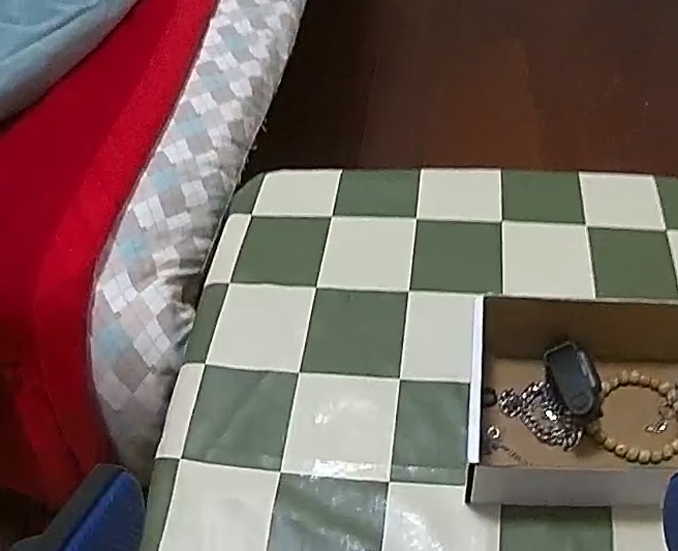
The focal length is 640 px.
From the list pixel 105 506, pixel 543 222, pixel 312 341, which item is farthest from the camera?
pixel 543 222

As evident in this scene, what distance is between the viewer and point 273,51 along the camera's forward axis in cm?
82.1

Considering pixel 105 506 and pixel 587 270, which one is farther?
pixel 587 270

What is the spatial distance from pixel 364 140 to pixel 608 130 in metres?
0.540

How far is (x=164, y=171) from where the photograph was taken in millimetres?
619

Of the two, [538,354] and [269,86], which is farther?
[269,86]

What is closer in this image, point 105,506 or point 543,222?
point 105,506

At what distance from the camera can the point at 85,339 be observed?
506 mm

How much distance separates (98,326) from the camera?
0.511m

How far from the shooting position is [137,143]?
623 millimetres

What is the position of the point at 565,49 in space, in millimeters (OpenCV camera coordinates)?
(578, -592, 1497)

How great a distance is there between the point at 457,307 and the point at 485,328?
0.064 m

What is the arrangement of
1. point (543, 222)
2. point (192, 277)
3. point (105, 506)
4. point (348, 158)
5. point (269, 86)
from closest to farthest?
point (105, 506), point (543, 222), point (192, 277), point (269, 86), point (348, 158)

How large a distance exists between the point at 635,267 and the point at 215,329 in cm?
35.5

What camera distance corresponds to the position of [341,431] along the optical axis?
0.442m

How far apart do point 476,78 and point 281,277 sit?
3.582 feet

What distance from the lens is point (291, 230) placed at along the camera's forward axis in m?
0.571

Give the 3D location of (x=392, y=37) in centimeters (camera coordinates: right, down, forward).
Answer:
(13.3, -63.4, 160.4)

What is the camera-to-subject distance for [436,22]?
1.637 metres

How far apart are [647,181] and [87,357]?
0.539m

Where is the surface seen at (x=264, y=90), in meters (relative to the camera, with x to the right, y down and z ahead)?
(-0.097, -0.232, 0.773)

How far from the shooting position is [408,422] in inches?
17.33

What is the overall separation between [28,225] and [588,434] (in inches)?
20.04
